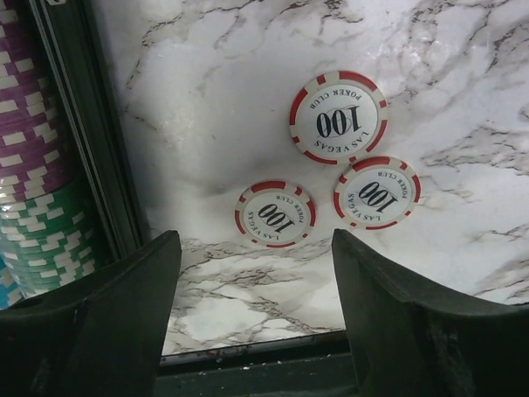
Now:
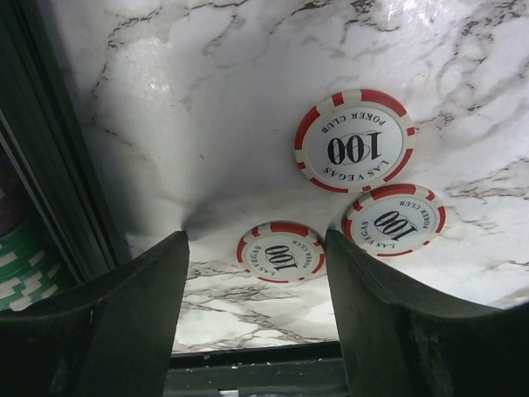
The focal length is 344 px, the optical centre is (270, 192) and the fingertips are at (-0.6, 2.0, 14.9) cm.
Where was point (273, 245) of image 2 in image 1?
[276, 222]
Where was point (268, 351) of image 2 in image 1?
[279, 346]
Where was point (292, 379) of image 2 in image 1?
[304, 382]
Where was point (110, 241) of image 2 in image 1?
[137, 218]
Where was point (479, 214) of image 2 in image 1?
[455, 183]
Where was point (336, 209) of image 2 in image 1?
[327, 182]
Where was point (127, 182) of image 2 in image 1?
[152, 164]
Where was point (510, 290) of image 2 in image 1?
[498, 264]
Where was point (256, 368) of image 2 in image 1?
[267, 368]
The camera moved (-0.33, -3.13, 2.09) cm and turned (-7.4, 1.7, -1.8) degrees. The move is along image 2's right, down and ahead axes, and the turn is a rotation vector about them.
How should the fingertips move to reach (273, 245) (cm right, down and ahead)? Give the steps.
In image 1: (276, 222)
Lens distortion: small
Without the rotation = (276, 222) rotated by (7.4, -1.7, 1.8) degrees = (266, 178)
Parallax in y = 178 - 245 = -67 px
Pixels from centre = 178 - 192 = -14 px
Depth = (focal length * move down - pixels from centre * move ahead) / parallax = (344 * (-3.13) - (-14) * 2.09) / (-67) = (-1076.72 - (-29.26)) / (-67) = -1047.46 / (-67) = 15.6 cm
Right of the camera = (x - centre x) * depth / focal length = (273 - 270) * 15.6 / 344 = 0.1 cm
Down from the camera = (y - centre y) * depth / focal length = (245 - 192) * 15.6 / 344 = 2.4 cm
From the fingertips = (right, down, depth) - fingertips = (0.1, 2.4, 15.6) - (-0.6, 2.0, 14.9) = (0.7, 0.4, 0.7) cm
Between the fingers? yes
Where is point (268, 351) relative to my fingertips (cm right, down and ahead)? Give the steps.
In image 1: (279, 346)
Lens distortion: small
Without the rotation = (279, 346) rotated by (7.4, -1.7, 1.8) degrees = (265, 295)
Parallax in y = 295 - 351 = -56 px
Pixels from centre = 295 - 192 = 103 px
Depth = (focal length * move down - pixels from centre * move ahead) / parallax = (344 * (-3.13) - 103 * 2.09) / (-56) = (-1076.72 - 215.27) / (-56) = -1291.99 / (-56) = 23.1 cm
Right of the camera = (x - centre x) * depth / focal length = (268 - 270) * 23.1 / 344 = -0.1 cm
Down from the camera = (y - centre y) * depth / focal length = (351 - 192) * 23.1 / 344 = 10.7 cm
From the fingertips = (right, down, depth) - fingertips = (-0.1, 10.7, 23.1) - (-0.6, 2.0, 14.9) = (0.5, 8.7, 8.2) cm
Between the fingers? no
